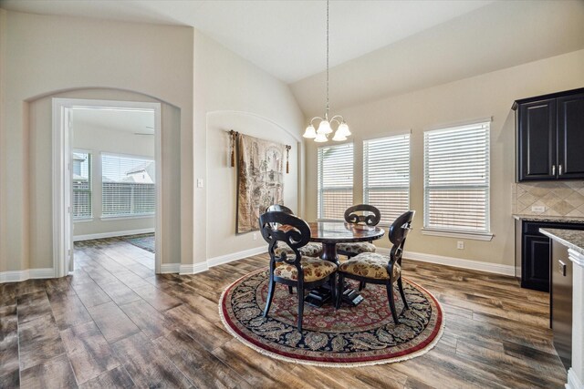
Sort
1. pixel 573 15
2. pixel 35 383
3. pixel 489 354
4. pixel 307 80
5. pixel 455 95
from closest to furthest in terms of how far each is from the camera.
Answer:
pixel 35 383 < pixel 489 354 < pixel 573 15 < pixel 455 95 < pixel 307 80

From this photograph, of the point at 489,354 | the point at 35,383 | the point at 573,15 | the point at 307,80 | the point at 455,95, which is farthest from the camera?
the point at 307,80

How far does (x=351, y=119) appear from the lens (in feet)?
15.7

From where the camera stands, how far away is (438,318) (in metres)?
2.16

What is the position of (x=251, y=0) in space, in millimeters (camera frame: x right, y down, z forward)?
(-480, -2297, 2797)

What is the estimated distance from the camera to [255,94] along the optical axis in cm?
431

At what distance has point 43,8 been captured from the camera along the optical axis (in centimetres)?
292

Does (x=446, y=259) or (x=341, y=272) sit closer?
(x=341, y=272)

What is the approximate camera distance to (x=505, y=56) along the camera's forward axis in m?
3.21

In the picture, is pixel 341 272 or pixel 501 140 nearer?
pixel 341 272

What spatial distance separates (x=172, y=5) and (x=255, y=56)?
54.6 inches

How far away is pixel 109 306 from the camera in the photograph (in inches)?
93.5

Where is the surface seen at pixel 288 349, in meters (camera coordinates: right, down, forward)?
(-0.02, 1.13, 1.72)

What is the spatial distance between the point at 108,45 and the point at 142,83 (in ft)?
2.07

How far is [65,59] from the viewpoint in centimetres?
305

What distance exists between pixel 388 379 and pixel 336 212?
3694 mm

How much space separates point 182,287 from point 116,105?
2.59 meters

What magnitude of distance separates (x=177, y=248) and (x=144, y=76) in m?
2.42

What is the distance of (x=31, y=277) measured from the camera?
3084 mm

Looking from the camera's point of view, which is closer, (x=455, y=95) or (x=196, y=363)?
(x=196, y=363)

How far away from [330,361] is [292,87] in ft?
15.9

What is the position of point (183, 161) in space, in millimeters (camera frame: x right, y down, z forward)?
(-1529, -465, 3346)

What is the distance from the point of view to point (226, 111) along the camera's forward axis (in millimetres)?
3824
